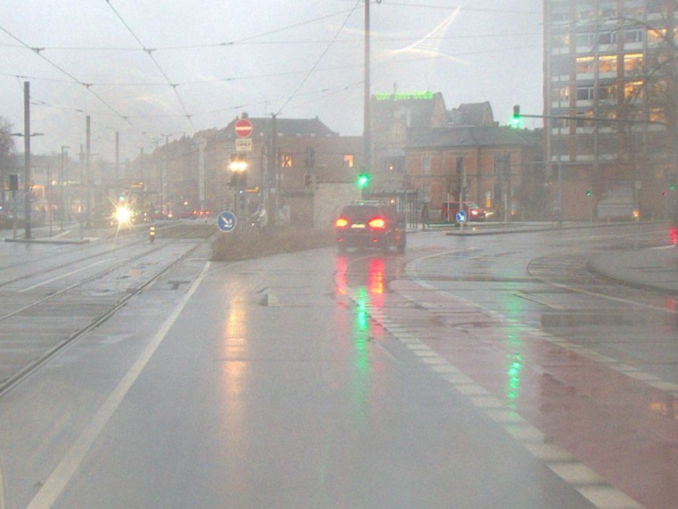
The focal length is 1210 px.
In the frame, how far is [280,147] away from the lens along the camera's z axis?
37023 mm

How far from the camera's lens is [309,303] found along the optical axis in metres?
37.1

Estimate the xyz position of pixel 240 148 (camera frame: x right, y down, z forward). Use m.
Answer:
(-3.39, -3.47, 41.20)

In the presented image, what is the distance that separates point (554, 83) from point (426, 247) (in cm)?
4087

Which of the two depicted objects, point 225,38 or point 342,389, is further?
point 225,38

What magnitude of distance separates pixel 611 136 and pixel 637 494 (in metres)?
17.2

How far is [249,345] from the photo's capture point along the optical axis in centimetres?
3699

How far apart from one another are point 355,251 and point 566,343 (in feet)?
74.4

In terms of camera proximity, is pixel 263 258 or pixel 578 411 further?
pixel 263 258

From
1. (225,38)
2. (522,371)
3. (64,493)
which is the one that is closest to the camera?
(64,493)

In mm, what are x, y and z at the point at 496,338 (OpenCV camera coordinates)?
(1975, 1002, 15305)

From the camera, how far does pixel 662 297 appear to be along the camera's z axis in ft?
76.0

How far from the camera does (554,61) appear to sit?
76.5 feet

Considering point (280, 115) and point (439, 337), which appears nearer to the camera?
point (439, 337)

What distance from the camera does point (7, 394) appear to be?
10.0m

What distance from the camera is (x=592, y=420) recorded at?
9.06m

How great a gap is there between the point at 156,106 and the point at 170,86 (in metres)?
4.36

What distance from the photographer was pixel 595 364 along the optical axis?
41.0 ft

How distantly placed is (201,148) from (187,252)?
3.06 m

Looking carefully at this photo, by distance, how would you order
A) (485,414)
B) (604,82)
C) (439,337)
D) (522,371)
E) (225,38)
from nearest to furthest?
1. (485,414)
2. (522,371)
3. (439,337)
4. (604,82)
5. (225,38)

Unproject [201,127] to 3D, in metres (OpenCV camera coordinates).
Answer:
(-4.70, -4.13, 41.00)

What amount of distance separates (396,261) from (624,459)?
2951cm

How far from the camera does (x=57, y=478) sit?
6926 millimetres
